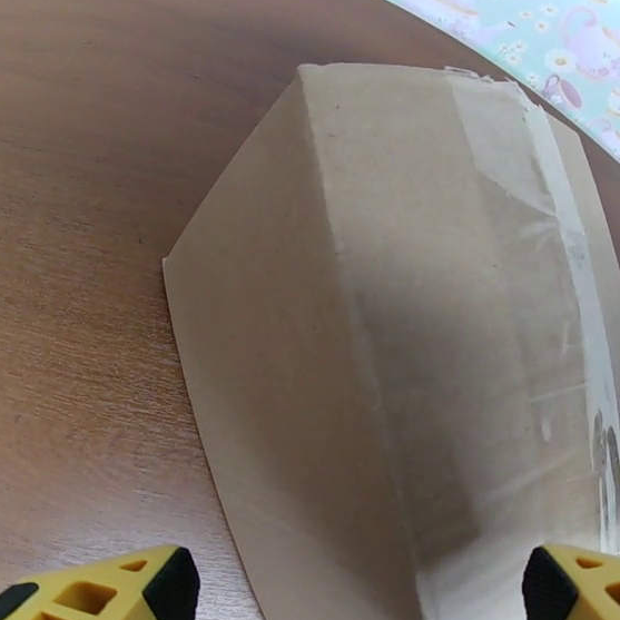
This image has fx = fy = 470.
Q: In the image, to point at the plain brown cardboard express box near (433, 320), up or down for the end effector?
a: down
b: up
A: b: up
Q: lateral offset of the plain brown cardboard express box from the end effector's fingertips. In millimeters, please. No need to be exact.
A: 14 millimeters right
